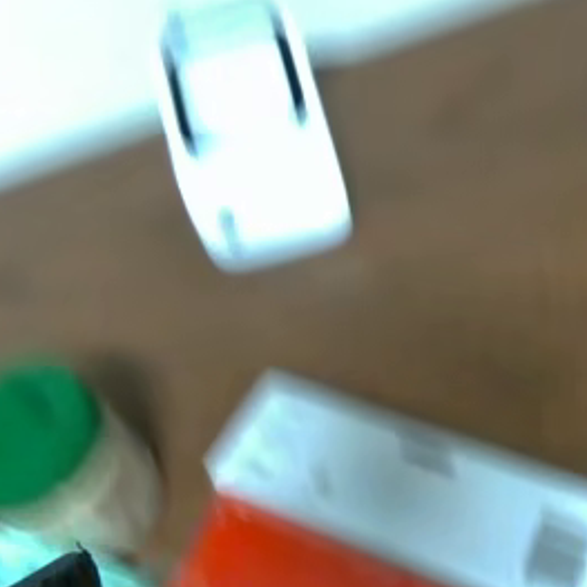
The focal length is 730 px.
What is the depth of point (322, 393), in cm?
41.7
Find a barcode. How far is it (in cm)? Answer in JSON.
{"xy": [556, 561], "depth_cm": 33.4}
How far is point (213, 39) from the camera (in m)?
0.449
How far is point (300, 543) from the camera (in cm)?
34.8
